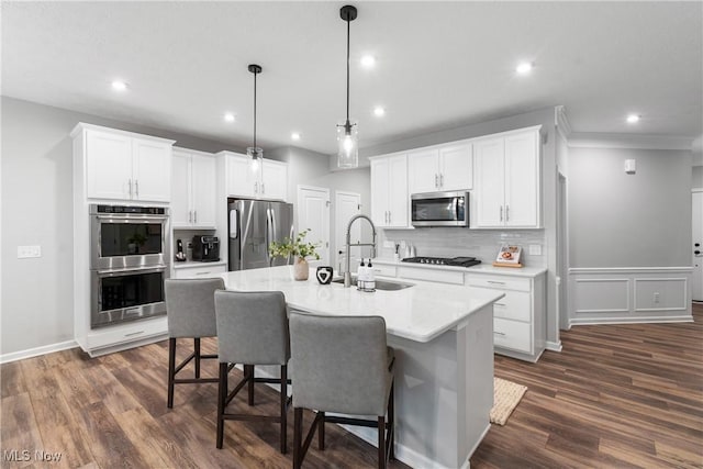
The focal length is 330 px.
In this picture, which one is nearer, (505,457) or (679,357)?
(505,457)

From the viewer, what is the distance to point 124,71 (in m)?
2.79

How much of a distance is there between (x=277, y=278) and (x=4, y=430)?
80.0 inches

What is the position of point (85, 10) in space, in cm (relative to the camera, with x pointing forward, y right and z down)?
(201, -164, -138)

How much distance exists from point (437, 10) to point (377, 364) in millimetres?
2070

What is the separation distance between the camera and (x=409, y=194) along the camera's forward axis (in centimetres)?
447

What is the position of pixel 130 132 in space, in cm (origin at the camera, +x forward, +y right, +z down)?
(386, -261, -121)

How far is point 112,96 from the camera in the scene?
3.29 meters

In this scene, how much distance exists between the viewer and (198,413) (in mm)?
2404

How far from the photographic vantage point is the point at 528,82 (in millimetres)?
2986

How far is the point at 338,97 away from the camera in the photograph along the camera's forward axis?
11.0 ft

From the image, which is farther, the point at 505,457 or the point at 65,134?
the point at 65,134

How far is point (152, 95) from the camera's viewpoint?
10.7 feet

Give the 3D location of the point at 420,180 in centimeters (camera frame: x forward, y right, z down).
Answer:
(435, 91, -72)

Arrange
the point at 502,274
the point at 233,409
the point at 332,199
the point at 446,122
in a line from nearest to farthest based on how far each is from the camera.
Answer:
the point at 233,409 → the point at 502,274 → the point at 446,122 → the point at 332,199

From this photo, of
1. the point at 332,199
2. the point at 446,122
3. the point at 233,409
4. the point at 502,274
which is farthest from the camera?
the point at 332,199

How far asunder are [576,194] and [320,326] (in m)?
4.76

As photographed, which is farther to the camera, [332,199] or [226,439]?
[332,199]

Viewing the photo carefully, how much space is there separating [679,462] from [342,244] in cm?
488

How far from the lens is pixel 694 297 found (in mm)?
6066

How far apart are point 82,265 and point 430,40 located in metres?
3.99

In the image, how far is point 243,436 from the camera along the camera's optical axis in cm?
214

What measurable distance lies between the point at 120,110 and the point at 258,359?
347 cm
